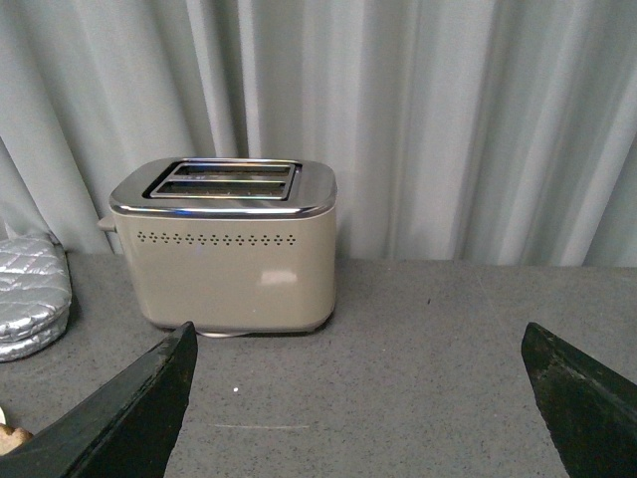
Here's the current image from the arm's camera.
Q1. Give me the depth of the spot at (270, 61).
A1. around 21.2 inches

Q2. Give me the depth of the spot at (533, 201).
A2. around 23.6 inches

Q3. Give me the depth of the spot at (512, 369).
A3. around 17.8 inches

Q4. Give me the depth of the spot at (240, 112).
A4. around 23.0 inches

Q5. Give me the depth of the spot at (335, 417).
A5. around 15.7 inches

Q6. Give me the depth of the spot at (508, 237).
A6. around 25.1 inches

